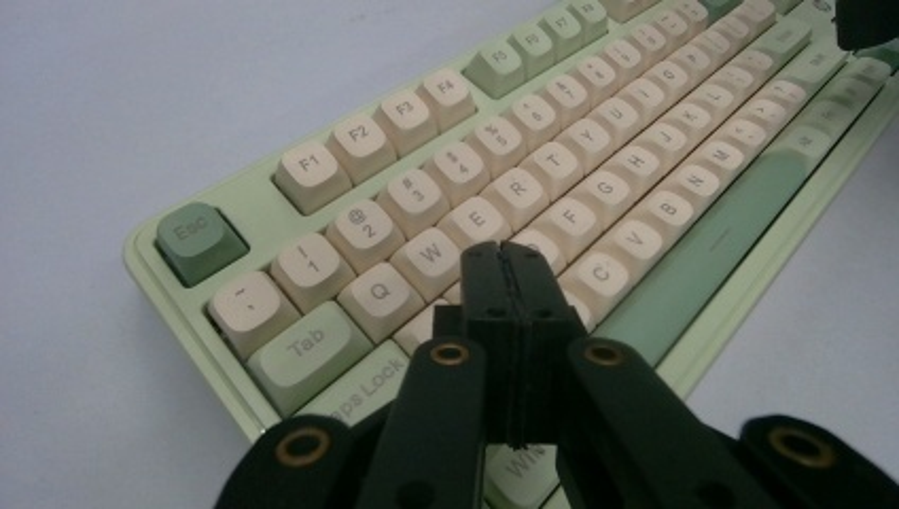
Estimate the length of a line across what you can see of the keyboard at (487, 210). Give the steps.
True span ~ 25.5 cm
Edge pixels: (126, 248), (848, 174)
Span in pixels = sqrt((848 - 126)**2 + (248 - 174)**2) = 726 px
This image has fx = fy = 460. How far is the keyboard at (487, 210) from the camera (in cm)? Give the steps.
Distance from the camera = focal length * true span / span in pixels = 460 * 25.5 / 726 = 16.2 cm
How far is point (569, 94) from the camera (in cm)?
17.3
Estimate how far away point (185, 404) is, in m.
0.137
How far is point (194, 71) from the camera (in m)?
0.217
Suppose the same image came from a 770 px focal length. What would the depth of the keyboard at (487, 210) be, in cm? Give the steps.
Distance from the camera = focal length * true span / span in pixels = 770 * 25.5 / 726 = 27.0 cm
